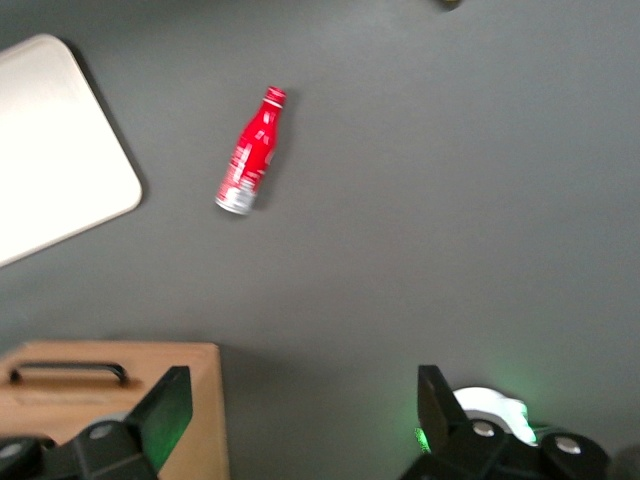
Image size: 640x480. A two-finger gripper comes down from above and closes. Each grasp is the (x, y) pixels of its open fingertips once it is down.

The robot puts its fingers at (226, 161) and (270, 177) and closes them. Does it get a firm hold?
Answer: Yes

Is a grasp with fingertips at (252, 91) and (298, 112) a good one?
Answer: No

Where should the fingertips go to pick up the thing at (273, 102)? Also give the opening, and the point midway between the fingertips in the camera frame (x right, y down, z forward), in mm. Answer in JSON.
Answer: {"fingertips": [[233, 141], [277, 161]], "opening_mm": 72, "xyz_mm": [-105, -136, 588]}

